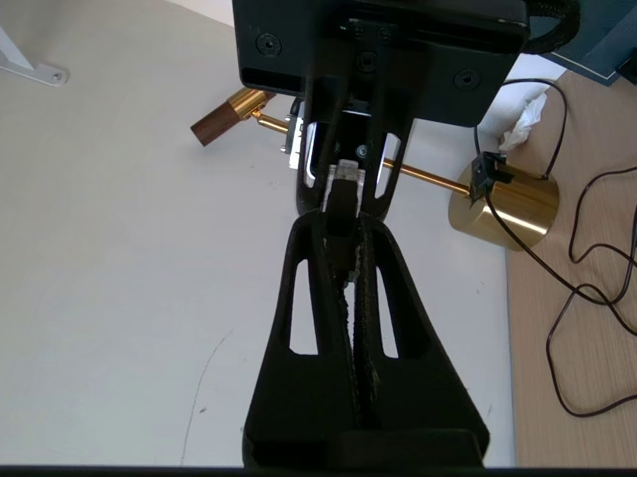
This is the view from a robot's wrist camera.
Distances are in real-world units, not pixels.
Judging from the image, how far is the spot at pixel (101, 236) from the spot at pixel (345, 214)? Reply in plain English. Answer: 0.481 m or so.
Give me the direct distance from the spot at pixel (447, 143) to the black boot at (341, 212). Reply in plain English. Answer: Looks like 0.744 m.
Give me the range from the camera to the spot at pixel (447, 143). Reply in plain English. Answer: Maybe 0.813 m.
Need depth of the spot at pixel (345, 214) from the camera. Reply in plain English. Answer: Maybe 0.125 m.
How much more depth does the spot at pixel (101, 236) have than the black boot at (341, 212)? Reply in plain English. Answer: Roughly 0.395 m.
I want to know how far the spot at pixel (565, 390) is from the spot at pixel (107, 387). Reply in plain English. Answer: Looks like 0.502 m.
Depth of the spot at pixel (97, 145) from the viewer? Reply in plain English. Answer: Its depth is about 0.589 m.
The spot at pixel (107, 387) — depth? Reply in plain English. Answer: The camera is 0.433 m from the spot at pixel (107, 387).
